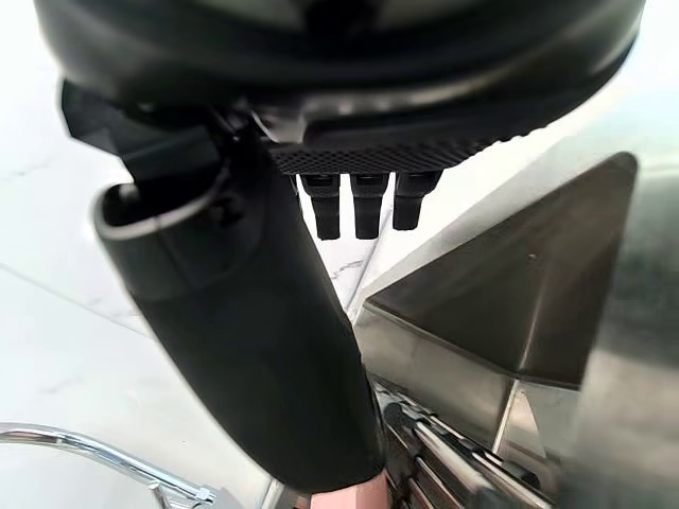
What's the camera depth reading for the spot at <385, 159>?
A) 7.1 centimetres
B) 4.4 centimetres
A
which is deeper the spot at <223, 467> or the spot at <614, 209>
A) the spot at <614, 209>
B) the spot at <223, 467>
B
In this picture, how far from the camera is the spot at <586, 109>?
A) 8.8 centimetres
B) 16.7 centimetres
A
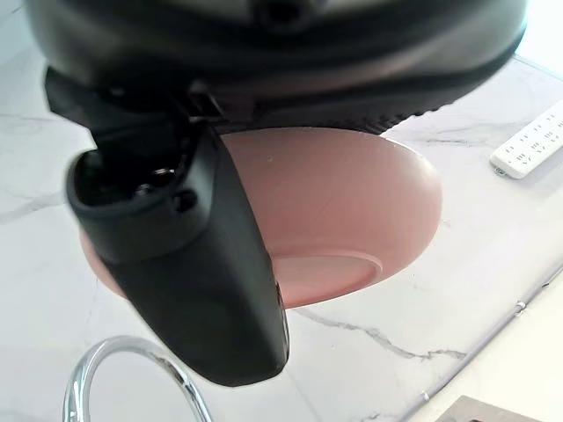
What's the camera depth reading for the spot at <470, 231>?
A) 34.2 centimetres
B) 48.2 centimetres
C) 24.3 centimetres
B
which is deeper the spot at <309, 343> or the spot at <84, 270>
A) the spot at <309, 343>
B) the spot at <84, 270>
B
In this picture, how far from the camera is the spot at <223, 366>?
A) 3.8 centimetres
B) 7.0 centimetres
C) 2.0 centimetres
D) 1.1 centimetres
B
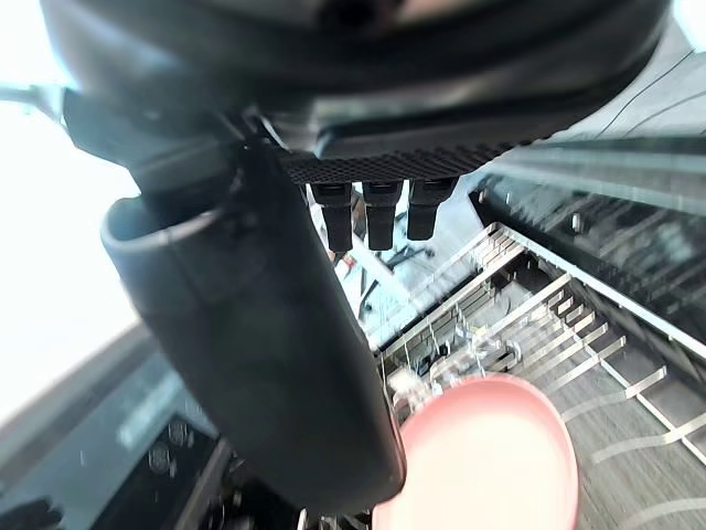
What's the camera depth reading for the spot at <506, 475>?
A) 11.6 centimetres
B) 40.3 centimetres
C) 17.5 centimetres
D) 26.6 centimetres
D
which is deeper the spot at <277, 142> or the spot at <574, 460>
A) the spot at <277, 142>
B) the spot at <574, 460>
B
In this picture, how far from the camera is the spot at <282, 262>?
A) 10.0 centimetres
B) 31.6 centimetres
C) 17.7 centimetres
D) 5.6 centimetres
D
